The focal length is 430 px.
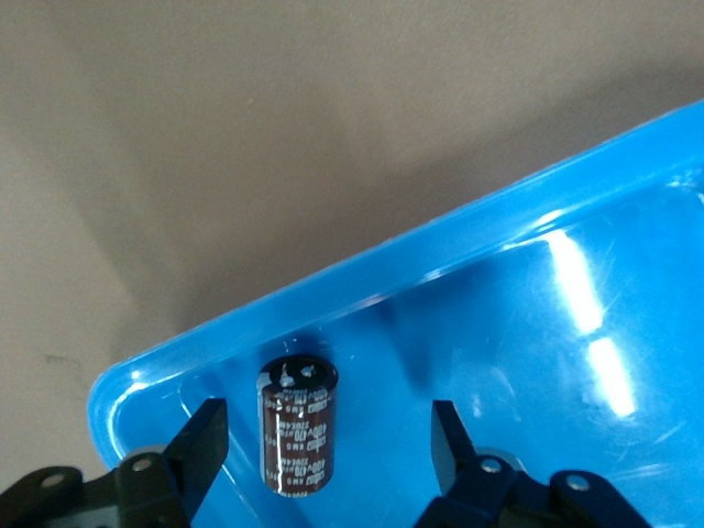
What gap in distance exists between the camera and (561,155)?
0.444ft

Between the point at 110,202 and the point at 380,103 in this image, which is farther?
the point at 110,202

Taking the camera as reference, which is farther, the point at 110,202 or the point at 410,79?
the point at 110,202

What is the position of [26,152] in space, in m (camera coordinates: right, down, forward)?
(-0.135, -0.048, 0.173)

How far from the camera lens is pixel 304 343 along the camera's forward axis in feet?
0.56

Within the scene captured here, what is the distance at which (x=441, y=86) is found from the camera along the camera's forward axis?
0.14m

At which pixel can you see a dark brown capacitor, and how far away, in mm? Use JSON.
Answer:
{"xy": [297, 431], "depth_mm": 151}

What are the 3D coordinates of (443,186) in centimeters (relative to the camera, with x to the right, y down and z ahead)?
(3.0, -2.8, 14.6)

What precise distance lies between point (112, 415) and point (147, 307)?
1.79 inches

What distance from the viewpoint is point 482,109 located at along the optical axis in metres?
0.14

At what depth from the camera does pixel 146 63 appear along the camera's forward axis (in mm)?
152

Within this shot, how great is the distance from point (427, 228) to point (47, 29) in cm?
15.8

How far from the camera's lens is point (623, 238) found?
13.5 cm

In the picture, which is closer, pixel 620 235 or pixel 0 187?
pixel 620 235

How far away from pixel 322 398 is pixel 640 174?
0.12m

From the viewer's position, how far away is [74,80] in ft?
0.53

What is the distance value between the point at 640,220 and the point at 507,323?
0.05 metres

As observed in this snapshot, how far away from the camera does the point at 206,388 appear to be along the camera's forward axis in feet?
0.62
